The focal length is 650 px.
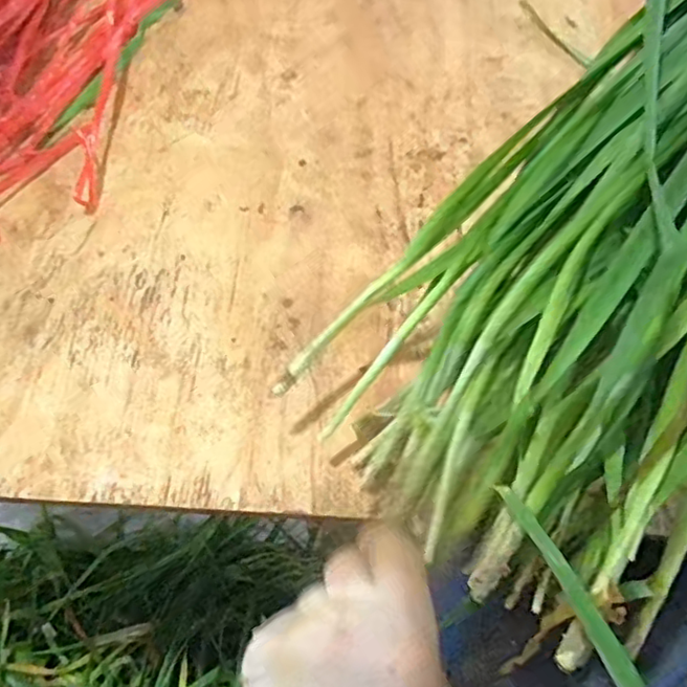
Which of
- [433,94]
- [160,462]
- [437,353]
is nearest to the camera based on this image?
[437,353]

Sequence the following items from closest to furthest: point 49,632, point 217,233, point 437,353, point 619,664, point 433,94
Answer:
point 619,664
point 437,353
point 217,233
point 433,94
point 49,632

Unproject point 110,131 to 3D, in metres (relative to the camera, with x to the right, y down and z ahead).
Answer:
(-0.144, -0.127, 0.397)

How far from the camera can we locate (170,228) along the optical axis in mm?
366

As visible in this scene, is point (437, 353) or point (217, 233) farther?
point (217, 233)

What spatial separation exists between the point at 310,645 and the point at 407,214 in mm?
243

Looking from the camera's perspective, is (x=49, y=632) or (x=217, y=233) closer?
(x=217, y=233)

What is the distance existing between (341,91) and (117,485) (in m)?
0.28

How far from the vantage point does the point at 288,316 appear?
340 millimetres

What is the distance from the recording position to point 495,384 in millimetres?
251

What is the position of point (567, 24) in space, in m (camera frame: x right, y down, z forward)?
(0.143, -0.206, 0.456)

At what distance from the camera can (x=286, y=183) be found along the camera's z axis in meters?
0.38

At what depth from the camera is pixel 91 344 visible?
1.070 feet

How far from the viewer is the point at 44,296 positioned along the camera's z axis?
1.114 ft

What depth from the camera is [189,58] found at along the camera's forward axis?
429 mm

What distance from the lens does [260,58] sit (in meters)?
0.43

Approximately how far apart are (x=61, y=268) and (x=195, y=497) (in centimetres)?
15.2

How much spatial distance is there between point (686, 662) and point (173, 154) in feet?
1.34

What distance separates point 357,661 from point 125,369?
18.6 cm

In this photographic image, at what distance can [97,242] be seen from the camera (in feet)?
1.17

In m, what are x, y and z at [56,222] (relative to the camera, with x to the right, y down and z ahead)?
(-0.164, -0.067, 0.362)

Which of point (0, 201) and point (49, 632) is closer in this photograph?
point (0, 201)

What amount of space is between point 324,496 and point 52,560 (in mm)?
350
